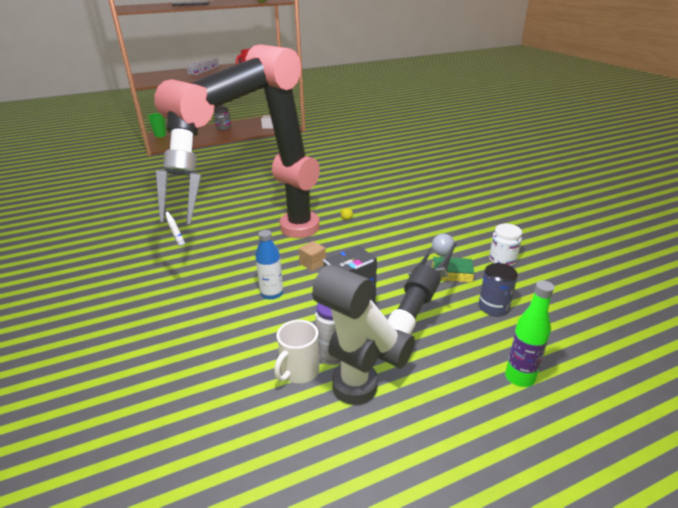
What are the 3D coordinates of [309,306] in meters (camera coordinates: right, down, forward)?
(-0.072, 0.131, 1.165)

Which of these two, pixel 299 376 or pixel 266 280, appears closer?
pixel 299 376

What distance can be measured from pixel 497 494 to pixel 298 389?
0.40 m

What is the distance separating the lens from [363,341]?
0.85 metres

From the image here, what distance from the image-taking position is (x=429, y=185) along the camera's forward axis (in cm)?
173.8

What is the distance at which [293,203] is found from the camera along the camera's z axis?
140.3 centimetres

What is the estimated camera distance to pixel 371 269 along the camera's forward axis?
3.412 ft

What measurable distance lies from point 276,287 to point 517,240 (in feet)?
2.11

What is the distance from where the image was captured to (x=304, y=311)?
114.9cm

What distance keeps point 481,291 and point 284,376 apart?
19.98 inches

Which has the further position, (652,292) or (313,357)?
(652,292)

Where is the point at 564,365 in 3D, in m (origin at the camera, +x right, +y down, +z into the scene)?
(0.471, 0.233, 0.990)

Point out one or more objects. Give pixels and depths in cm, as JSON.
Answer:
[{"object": "bottle", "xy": [269, 267], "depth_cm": 113.7}, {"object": "sponge", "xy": [457, 268], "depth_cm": 123.5}, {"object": "ball", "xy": [442, 244], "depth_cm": 110.0}, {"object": "can", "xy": [497, 289], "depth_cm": 107.7}]

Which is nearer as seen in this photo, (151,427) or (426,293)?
(151,427)

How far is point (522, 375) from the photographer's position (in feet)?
3.04

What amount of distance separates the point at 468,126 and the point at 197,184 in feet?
5.21

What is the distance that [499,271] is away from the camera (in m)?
1.09

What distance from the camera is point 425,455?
2.691ft
